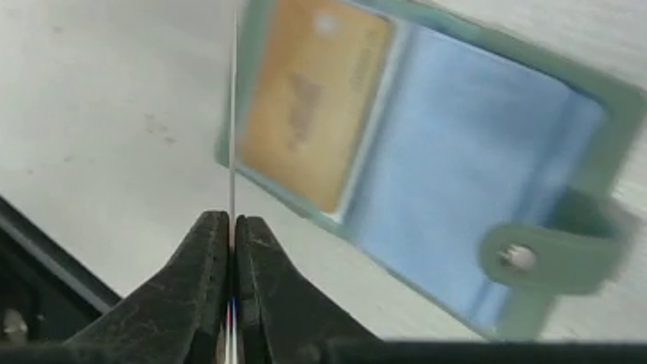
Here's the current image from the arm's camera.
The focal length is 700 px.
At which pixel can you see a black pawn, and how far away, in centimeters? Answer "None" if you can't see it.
None
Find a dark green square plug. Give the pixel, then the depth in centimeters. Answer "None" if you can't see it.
None
